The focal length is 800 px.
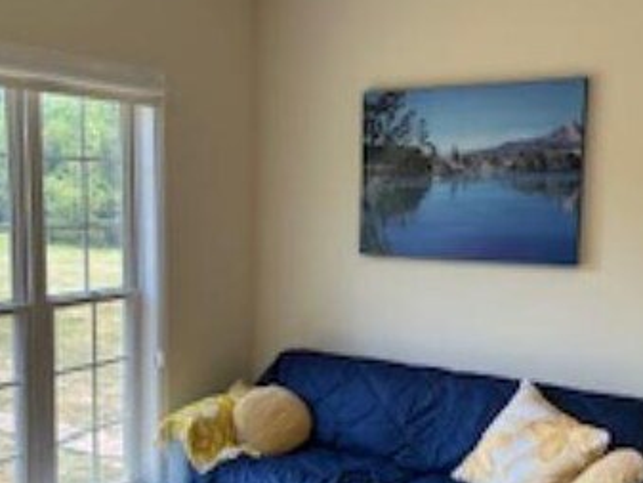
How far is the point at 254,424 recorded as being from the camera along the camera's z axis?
129 inches

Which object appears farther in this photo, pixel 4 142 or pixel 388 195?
pixel 388 195

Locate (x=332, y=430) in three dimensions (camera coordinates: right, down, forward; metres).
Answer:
(0.05, 0.82, 3.44)

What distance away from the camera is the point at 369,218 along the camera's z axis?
3649mm

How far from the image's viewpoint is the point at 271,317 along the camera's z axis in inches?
157

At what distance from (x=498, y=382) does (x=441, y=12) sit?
1.57m

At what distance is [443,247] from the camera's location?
3465 mm

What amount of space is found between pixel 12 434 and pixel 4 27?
1.47m

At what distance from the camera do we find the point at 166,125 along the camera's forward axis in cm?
346

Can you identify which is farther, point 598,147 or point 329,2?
point 329,2

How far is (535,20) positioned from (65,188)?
1976 millimetres

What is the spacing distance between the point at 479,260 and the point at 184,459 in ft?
4.89

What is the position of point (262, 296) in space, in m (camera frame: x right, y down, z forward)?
(-0.30, 0.28, 4.02)

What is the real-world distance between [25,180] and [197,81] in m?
1.00

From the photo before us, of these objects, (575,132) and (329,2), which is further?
(329,2)

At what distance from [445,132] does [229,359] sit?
59.0 inches

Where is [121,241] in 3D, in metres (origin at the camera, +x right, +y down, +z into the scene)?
(-0.85, 0.00, 3.40)

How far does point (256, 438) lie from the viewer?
3257 mm

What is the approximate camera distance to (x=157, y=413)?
350 cm

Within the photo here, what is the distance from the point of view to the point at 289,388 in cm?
360

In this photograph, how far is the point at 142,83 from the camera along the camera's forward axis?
3293mm
